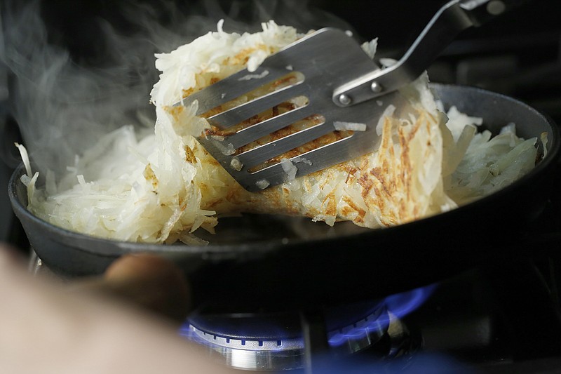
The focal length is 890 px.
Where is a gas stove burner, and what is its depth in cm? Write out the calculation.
Position in the image: (285, 335)
Edges: (182, 335), (388, 324)
Size in pixels = √((388 - 182)² + (335 - 324)²) = 206 px
Actual size ≈ 9.6 cm
Distance = focal length · actual size / size in pixels = 890 · 9.6 / 206 = 41.5 cm
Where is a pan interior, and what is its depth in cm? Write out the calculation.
Position in the image: (324, 231)
Edges: (46, 223), (538, 114)
Size in pixels = √((538 - 46)² + (223 - 114)²) = 504 px
Actual size ≈ 26.3 cm
Distance = focal length · actual size / size in pixels = 890 · 26.3 / 504 = 46.4 cm
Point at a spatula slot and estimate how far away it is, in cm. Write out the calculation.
Position in the image: (255, 101)
Edges: (209, 122), (303, 78)
Size in pixels = √((303 - 209)² + (122 - 78)²) = 104 px
Actual size ≈ 4.9 cm
Distance = focal length · actual size / size in pixels = 890 · 4.9 / 104 = 41.9 cm
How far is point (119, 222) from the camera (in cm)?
41.6
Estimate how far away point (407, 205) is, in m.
0.39
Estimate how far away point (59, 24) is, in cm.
61.2
